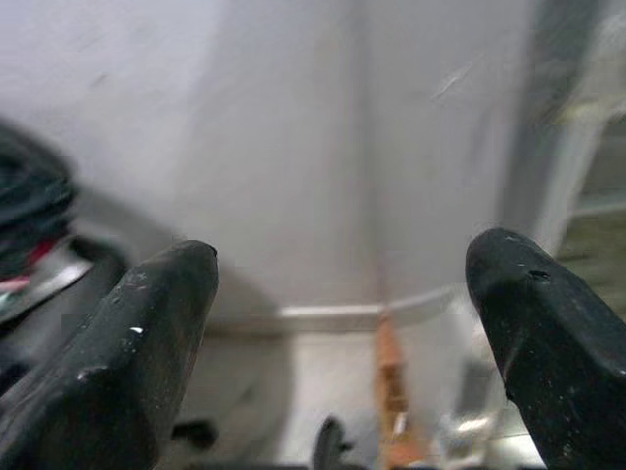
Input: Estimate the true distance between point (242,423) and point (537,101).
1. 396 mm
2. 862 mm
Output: 2.
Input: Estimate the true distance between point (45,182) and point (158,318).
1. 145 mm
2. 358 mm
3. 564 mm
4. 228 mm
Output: 3.
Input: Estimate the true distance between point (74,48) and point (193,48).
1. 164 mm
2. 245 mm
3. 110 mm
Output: 1.
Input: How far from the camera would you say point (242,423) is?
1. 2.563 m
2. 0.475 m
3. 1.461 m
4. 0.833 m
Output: 4.
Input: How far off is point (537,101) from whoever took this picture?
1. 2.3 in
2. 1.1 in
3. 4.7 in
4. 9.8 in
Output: 3.
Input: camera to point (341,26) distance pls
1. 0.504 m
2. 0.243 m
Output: 1.
